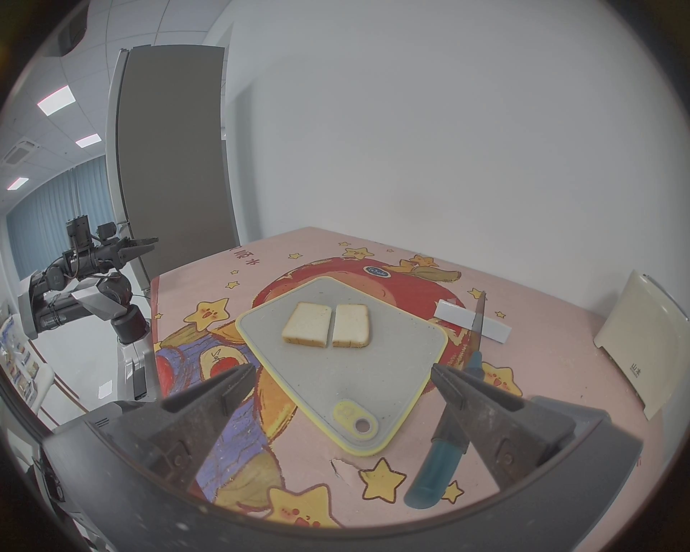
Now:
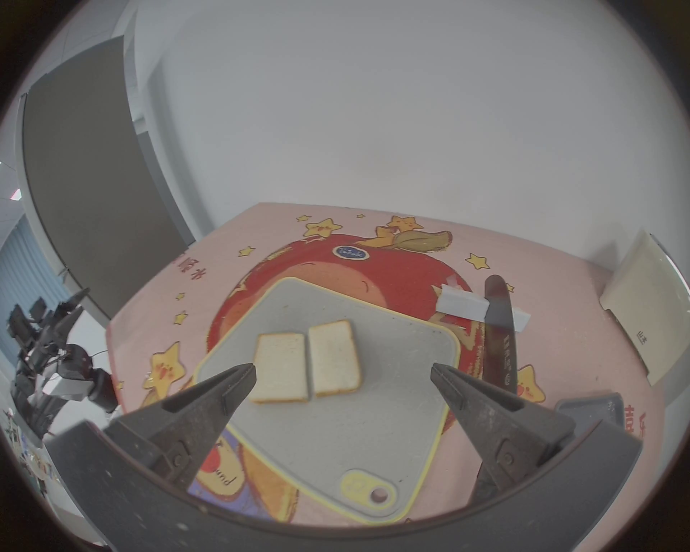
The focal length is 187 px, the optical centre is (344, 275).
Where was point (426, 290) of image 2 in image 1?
[430, 303]
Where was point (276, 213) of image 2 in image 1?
[322, 236]
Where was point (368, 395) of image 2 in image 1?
[370, 353]
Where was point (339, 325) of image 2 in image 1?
[359, 306]
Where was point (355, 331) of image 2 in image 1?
[370, 314]
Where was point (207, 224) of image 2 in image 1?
[257, 235]
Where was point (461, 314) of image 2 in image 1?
[454, 321]
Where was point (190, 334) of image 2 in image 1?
[239, 295]
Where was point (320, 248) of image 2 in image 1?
[354, 264]
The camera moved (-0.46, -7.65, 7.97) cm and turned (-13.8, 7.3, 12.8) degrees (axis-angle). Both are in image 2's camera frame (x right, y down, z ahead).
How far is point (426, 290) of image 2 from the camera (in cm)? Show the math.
Match in image 1: (430, 303)
Lens distortion: small
Without the rotation = (430, 303) rotated by (13.8, -7.3, -12.8) degrees = (402, 241)
Parallax in y = 241 − 290 = -49 px
Pixels from centre = 241 − 275 = -34 px
Depth = (focal length × move down − pixels from centre × move ahead) / parallax = (187 × (-7.65) − (-34) × 7.97) / (-49) = (-1430.55 − (-270.98)) / (-49) = -1159.57 / (-49) = 23.7 cm
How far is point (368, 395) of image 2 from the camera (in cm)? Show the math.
Match in image 1: (370, 353)
Lens distortion: too large to triangulate
Depth by eye ≈ 15.2 cm
